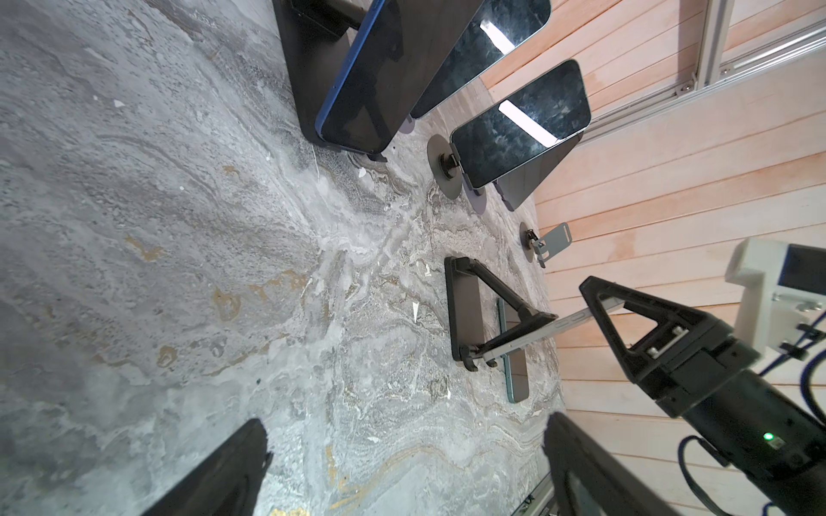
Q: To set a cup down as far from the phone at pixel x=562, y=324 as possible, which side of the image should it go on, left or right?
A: Left
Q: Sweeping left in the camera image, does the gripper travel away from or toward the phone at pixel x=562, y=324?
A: Away from
